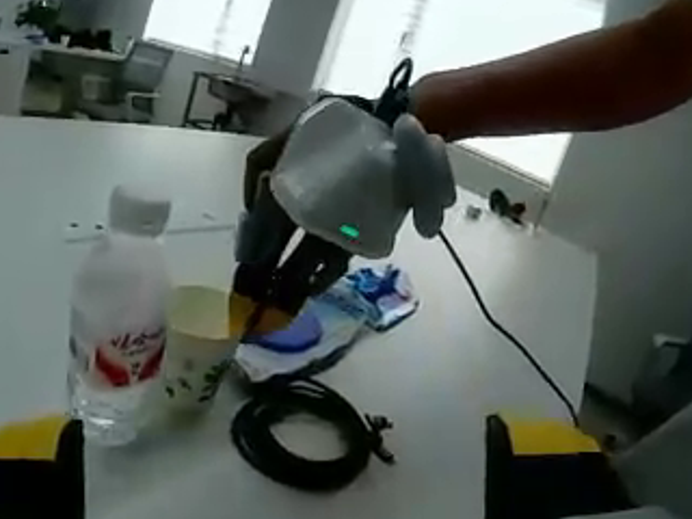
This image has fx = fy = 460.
Which of the spot at (422, 466) and the spot at (195, 405) is the camera farther from?
Answer:
the spot at (422, 466)
Which of the spot at (476, 57) and the spot at (111, 96) is the camera farther from?
Answer:
the spot at (111, 96)
Which of the spot at (65, 349) and the spot at (208, 282) is the camera farther from?
Answer:
the spot at (208, 282)
How far do you reckon the spot at (476, 57) is from the spot at (65, 349)? A rough figure will do. Write numbers in words.
Answer:
two thousand seven hundred thirty-one millimetres
Camera-to-spot at (563, 61) range? A rough figure will do. Write numbers in words.
Answer:
two hundred eighty-eight millimetres
In three-dimensional space, how far apart are the spot at (422, 466) and the spot at (195, 405)? A rough figure will do. Write numbers in words.
Answer:
one hundred ninety-nine millimetres
